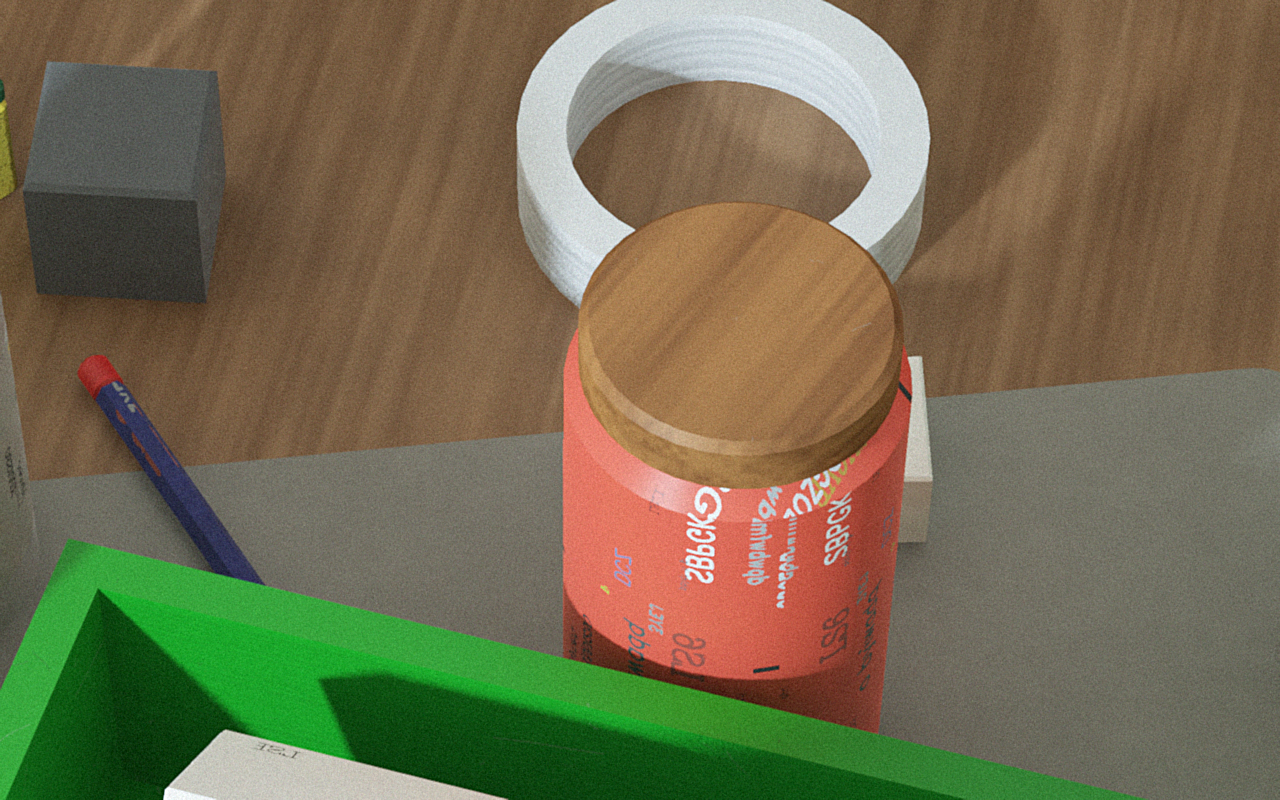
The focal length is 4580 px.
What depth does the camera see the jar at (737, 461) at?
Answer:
I'd say 0.893 meters.
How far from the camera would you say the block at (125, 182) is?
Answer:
It's about 1.068 meters away.
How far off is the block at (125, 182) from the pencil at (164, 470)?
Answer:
Approximately 0.069 meters.
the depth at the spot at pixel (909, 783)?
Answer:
It's roughly 0.927 meters from the lens.
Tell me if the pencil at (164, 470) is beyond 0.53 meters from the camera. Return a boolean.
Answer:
True
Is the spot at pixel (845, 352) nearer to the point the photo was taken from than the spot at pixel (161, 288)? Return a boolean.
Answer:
True
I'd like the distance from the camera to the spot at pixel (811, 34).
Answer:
The camera is 1.122 meters from the spot at pixel (811, 34).
